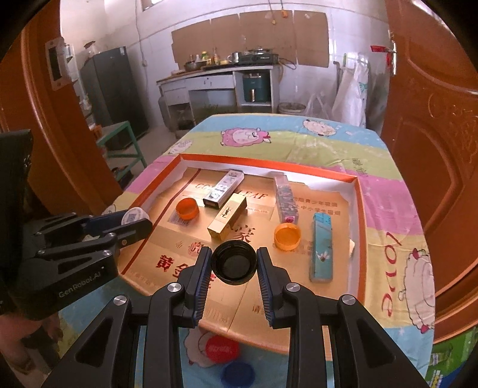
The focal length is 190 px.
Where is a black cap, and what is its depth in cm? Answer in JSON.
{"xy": [234, 265], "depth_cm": 11.6}
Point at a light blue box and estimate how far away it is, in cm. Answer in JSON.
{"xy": [322, 246], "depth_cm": 17.5}
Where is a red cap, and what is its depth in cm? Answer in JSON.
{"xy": [222, 347], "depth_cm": 12.2}
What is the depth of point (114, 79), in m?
1.607
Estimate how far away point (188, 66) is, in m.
1.406
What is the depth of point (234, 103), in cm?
169.7
